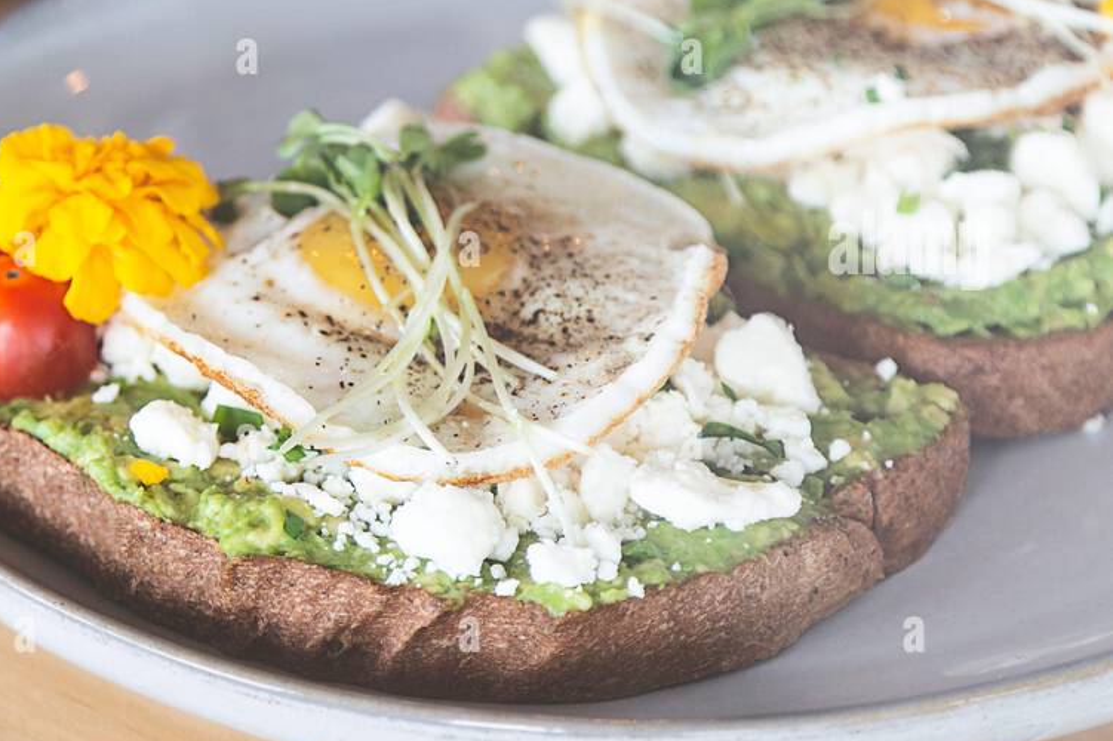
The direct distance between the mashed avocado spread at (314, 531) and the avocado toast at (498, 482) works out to 0.024 meters.
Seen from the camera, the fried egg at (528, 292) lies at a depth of 0.476 meters.
